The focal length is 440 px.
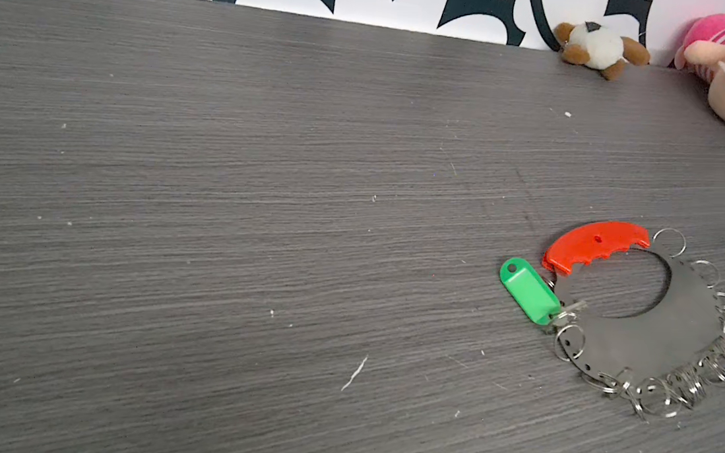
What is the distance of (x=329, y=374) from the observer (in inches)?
9.38

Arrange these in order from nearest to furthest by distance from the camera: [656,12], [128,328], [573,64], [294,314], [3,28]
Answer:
[128,328]
[294,314]
[3,28]
[573,64]
[656,12]

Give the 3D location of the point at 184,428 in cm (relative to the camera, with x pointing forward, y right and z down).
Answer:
(20.5, -8.4, 9.0)

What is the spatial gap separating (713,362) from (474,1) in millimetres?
408

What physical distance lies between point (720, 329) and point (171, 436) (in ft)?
1.29

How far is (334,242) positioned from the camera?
0.29 m

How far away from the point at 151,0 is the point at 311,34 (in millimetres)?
136

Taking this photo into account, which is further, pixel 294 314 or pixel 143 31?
pixel 143 31

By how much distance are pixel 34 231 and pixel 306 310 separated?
0.15 m

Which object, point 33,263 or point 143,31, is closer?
point 33,263

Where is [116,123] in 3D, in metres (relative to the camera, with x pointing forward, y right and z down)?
(0.303, -0.164, -0.063)

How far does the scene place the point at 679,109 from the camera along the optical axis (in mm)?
543

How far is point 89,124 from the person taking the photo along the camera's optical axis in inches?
11.65

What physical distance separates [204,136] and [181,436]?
7.47 inches

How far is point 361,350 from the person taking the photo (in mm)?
251

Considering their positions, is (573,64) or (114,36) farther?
(573,64)

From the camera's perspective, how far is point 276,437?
213 millimetres

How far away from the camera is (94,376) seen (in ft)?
0.69

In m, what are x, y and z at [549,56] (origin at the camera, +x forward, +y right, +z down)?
(0.529, 0.222, -0.185)

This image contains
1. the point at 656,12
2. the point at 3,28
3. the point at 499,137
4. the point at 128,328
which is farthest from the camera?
the point at 656,12

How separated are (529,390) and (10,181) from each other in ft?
1.07

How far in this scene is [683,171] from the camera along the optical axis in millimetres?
459

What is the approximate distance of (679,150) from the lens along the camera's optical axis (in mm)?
484
